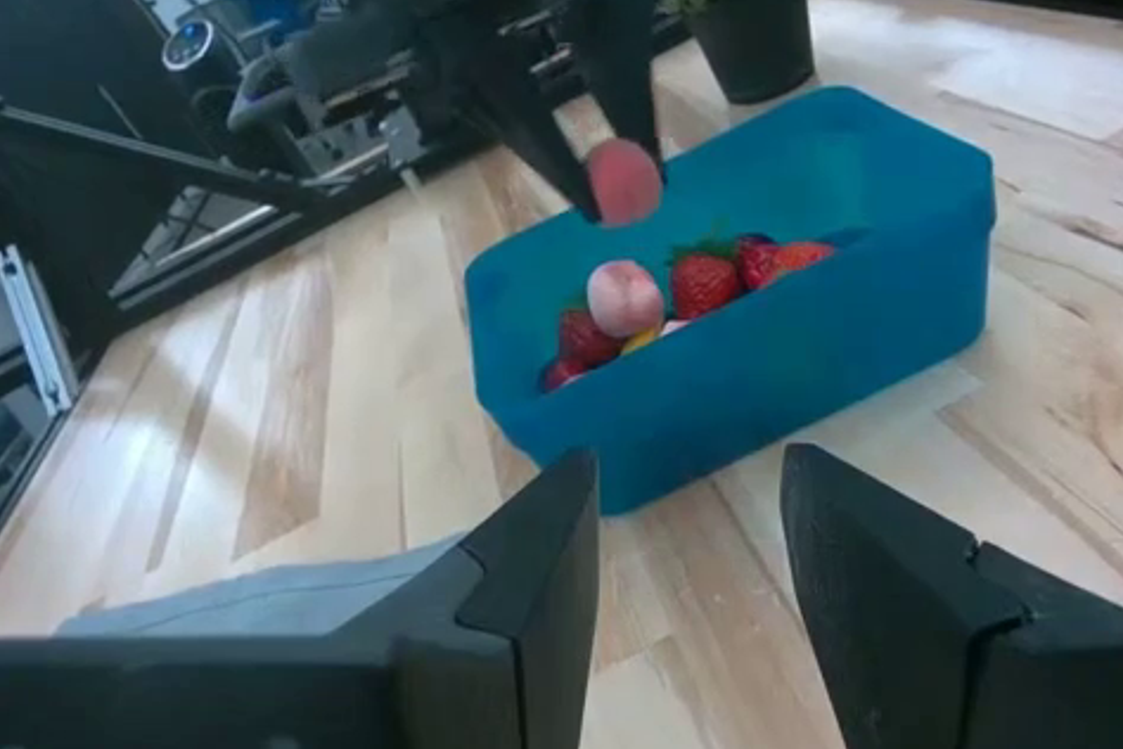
How wide is the tub at (806, 314) from the gripper's point of view? Reply in plain English. Roughly 18.3 cm.
Guess how far the tub at (806, 314) is from the lens. Reply in plain English. About 25.0 cm from the camera.
